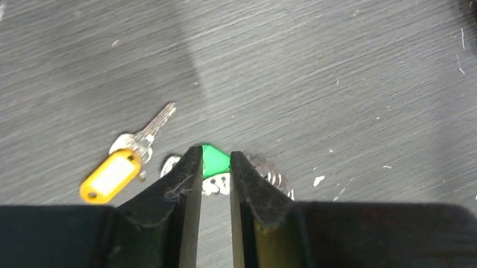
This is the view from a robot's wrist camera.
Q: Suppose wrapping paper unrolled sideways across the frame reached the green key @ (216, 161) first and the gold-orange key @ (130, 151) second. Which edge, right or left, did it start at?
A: right
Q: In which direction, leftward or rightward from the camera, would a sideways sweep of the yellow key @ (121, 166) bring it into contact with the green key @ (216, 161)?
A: rightward
